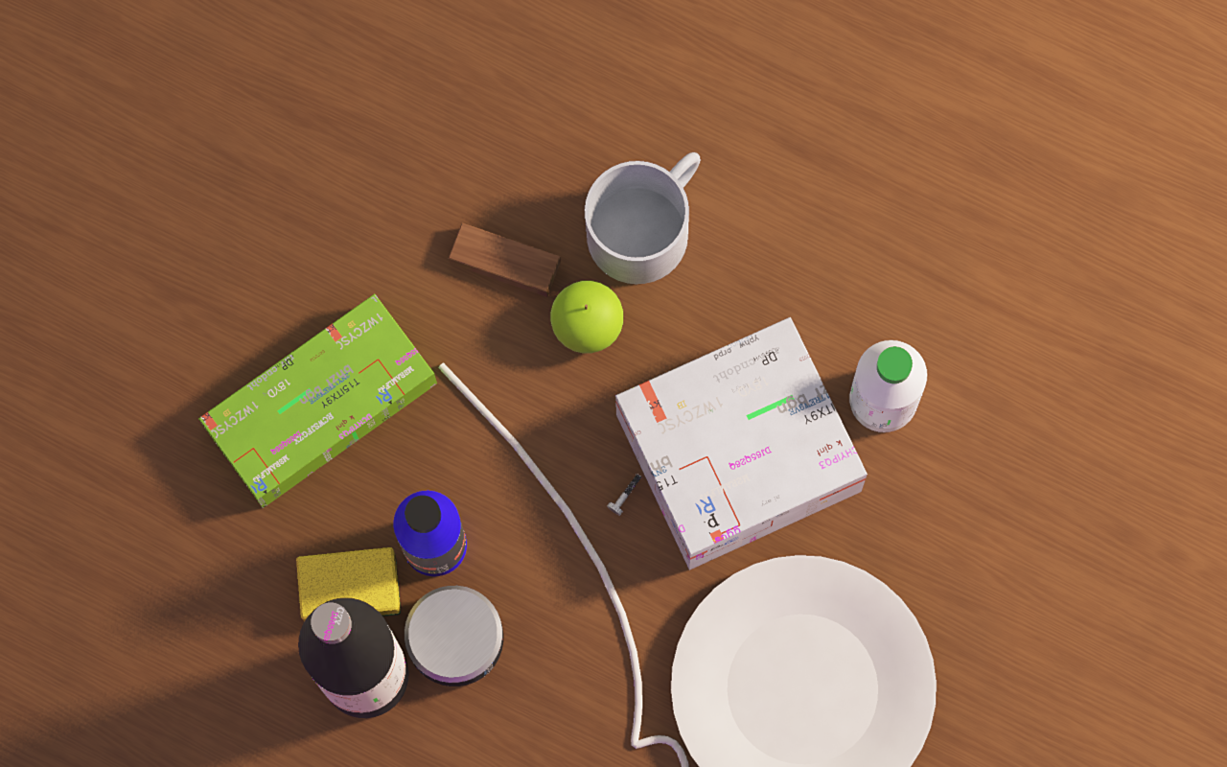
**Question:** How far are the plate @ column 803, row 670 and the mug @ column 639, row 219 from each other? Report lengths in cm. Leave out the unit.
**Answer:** 43

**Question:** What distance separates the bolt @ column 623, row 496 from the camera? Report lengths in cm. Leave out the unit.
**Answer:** 271

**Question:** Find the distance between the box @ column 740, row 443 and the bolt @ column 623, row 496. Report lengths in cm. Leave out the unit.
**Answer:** 13

